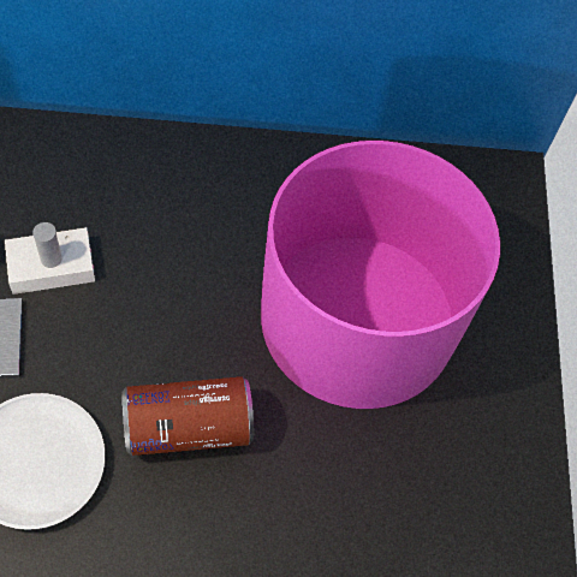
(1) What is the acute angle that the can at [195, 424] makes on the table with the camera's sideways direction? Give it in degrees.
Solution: 8
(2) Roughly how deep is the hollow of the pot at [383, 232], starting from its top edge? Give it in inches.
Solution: 6.5
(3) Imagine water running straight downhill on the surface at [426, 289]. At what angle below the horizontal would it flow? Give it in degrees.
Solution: 0
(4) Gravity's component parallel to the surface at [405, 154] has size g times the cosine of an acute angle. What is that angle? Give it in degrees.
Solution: 1
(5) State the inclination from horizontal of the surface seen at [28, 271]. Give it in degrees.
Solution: 0
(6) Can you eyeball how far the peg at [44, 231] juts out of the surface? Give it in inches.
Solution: 2.1
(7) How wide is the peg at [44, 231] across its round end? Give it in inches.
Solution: 0.9
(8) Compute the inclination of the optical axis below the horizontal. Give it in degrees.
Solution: 60
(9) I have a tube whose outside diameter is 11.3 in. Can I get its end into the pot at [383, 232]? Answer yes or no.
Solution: No.
